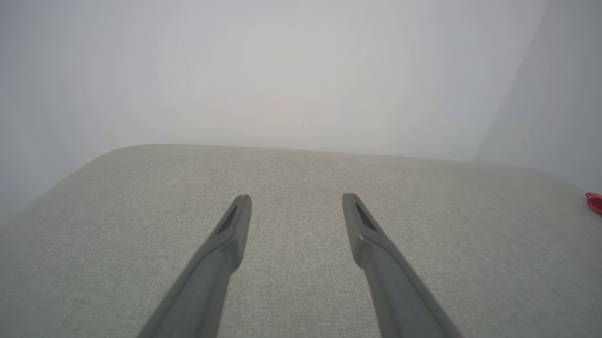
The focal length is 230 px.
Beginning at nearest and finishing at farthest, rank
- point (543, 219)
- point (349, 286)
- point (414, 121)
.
1. point (349, 286)
2. point (543, 219)
3. point (414, 121)

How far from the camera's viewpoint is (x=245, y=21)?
51.7 cm

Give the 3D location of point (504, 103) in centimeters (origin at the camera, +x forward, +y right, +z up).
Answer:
(67.0, 62.0, 16.8)

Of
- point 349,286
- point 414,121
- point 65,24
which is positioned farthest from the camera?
point 414,121

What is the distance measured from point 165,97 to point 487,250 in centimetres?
70.5

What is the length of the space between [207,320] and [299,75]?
589 millimetres

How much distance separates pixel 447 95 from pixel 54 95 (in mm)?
1050

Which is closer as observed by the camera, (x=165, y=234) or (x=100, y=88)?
(x=165, y=234)

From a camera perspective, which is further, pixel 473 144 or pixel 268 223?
pixel 473 144

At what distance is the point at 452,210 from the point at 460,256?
0.278 ft

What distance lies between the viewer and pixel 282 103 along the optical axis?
61.9 cm

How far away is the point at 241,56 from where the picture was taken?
1.819 feet

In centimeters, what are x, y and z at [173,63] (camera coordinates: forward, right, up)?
(54.9, -30.4, 23.2)

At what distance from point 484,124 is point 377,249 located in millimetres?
857

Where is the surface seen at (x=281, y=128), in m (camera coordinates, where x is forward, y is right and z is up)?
(0.650, -0.052, 0.087)

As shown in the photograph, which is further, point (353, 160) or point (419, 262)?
point (353, 160)

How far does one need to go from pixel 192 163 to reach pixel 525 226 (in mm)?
513

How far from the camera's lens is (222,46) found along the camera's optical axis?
54.1 centimetres

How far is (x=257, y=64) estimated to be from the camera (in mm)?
567

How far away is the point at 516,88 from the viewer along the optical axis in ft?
2.120

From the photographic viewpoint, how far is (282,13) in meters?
0.514

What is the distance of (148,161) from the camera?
0.404m

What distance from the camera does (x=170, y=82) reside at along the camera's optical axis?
0.569 metres
